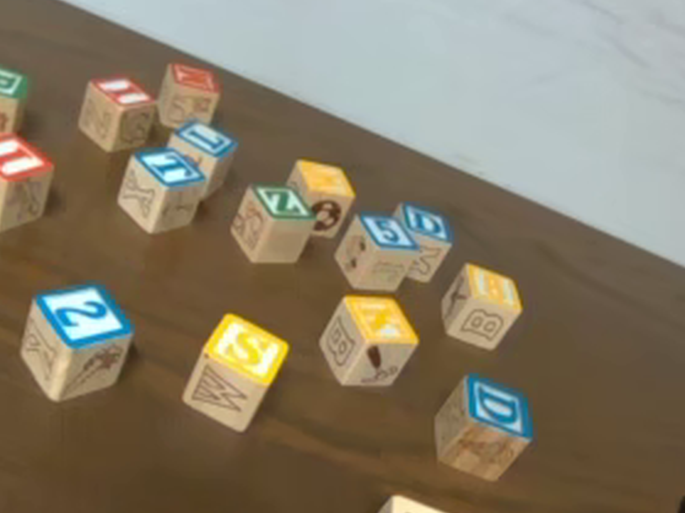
Actual length of the yellow-faced cube at (244, 354), please. Reply in plain English.
Answer:
That's around 4.3 cm.
I'd like to know the width of the yellow-faced cube at (244, 354). Reply in plain English.
Answer:
Around 2.8 cm across.
To pick up the pale-sided cube at (74, 330), how wide is it across? Reply in plain English.
Answer:
Around 4.3 cm, I'd say.
How far does the yellow-faced cube at (244, 354) lie from the point of view of this shot? Reply in plain English.
Answer:
Looks like 31.9 cm.
Where along the depth axis is the pale-sided cube at (74, 330), counting from the camera? Reply in plain English.
Answer:
Approximately 29.5 cm.
